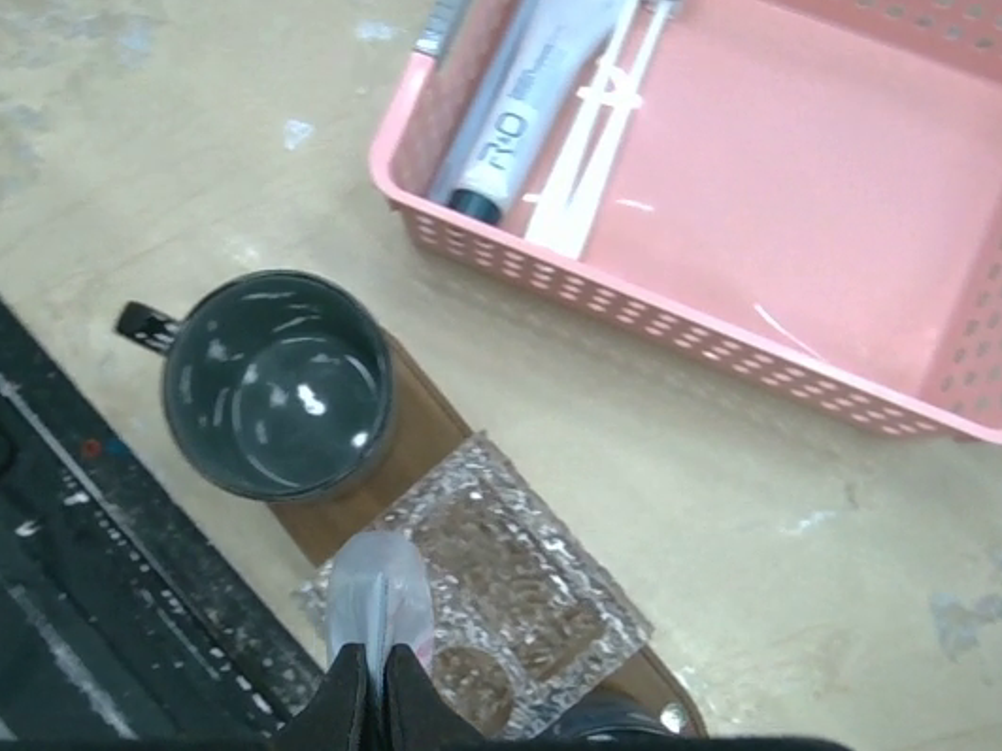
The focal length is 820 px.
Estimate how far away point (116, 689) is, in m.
0.421
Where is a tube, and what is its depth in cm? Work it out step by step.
Position in the image: (585, 31)
Endpoints: (506, 79), (560, 110)
Apparent span = sqrt((560 - 506)**2 + (110 - 79)**2) = 62 px
Real span ~ 3.1 cm
Depth = focal length * real span / apparent span = 820 * 3.1 / 62 = 41.0 cm
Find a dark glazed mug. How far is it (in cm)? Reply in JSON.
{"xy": [280, 367], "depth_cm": 39.7}
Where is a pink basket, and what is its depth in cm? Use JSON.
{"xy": [897, 144], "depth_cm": 41.4}
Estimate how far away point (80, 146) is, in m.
0.452
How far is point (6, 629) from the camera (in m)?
0.426
